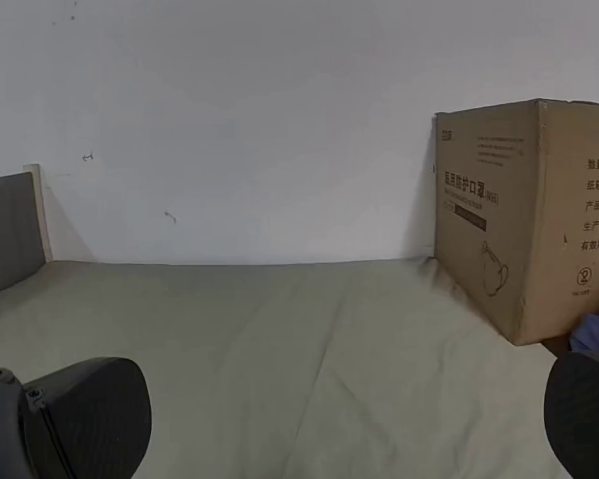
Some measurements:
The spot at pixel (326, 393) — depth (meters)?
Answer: 0.59
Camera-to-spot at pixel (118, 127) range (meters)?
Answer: 1.16
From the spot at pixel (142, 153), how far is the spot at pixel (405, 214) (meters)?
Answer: 0.95
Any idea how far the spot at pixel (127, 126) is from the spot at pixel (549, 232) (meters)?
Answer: 1.29
